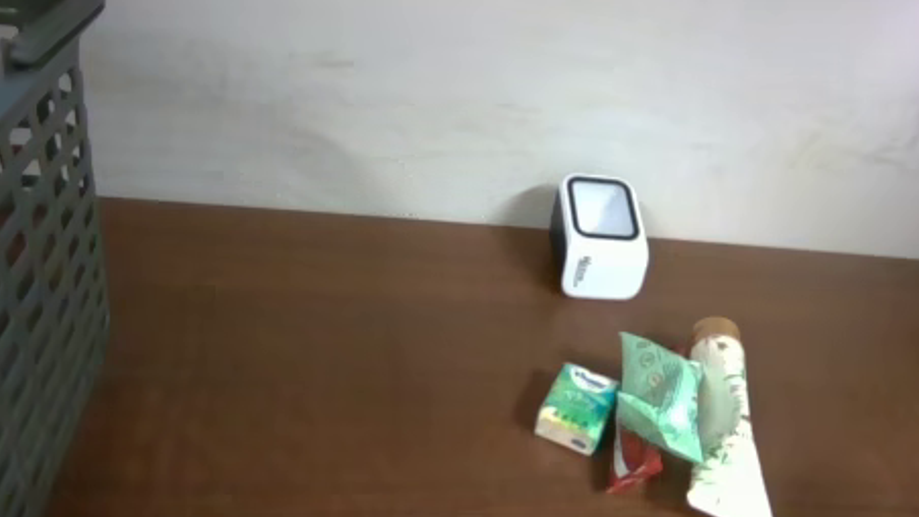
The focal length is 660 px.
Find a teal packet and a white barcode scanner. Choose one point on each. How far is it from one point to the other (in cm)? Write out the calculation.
Teal packet: pixel (657, 414), depth ~ 50.5 cm
White barcode scanner: pixel (598, 235), depth ~ 69.4 cm
Gap across the image ~ 16.8 cm
Depth gap = 69.4 - 50.5 = 18.9 cm
Total distance = sqrt(gap across the image**2 + depth gap**2) = sqrt(16.8**2 + 18.9**2) = 25.3 cm
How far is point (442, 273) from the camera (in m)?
0.71
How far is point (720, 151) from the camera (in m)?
0.77
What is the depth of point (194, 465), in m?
0.48
